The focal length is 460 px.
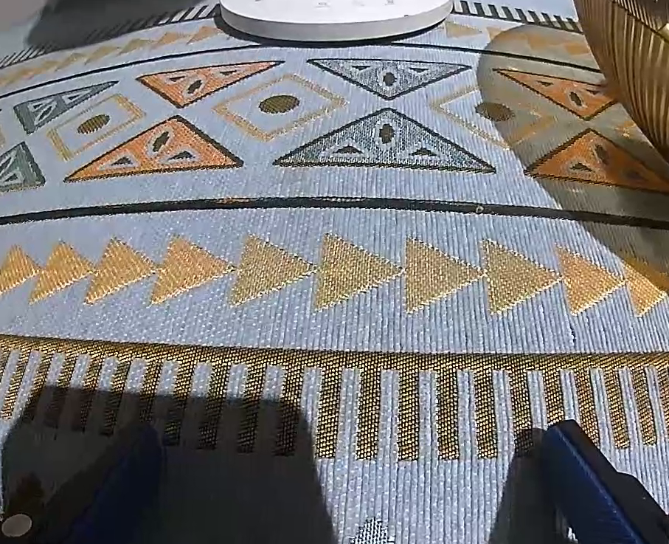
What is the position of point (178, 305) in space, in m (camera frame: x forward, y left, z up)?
(0.137, 0.049, -0.010)

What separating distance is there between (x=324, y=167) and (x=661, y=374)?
0.460ft

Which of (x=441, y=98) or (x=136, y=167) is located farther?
(x=441, y=98)

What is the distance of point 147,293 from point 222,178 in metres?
0.055

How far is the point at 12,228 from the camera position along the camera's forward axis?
0.164m

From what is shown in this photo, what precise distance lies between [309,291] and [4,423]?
0.363ft

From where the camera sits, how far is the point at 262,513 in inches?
3.93

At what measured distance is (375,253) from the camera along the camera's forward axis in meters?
0.145

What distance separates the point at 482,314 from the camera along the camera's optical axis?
0.131m

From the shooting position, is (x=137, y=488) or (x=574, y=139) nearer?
(x=137, y=488)

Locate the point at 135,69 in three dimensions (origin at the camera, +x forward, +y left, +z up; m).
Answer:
(0.236, 0.119, 0.122)

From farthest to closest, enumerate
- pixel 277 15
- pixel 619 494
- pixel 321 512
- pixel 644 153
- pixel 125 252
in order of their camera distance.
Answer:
pixel 277 15
pixel 644 153
pixel 125 252
pixel 321 512
pixel 619 494

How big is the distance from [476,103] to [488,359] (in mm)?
130

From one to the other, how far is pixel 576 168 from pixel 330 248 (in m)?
0.111

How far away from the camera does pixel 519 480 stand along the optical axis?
0.331 feet

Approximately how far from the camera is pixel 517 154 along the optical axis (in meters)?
0.174

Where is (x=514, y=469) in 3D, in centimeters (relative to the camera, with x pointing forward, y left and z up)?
(10.3, -4.6, -5.0)

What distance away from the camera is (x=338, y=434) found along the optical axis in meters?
0.111

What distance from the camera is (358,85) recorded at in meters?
0.206

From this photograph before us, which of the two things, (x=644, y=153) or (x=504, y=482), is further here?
(x=644, y=153)

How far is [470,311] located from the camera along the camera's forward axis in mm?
131

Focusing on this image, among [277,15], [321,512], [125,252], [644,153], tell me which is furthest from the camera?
[277,15]

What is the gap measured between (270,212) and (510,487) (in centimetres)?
11.6
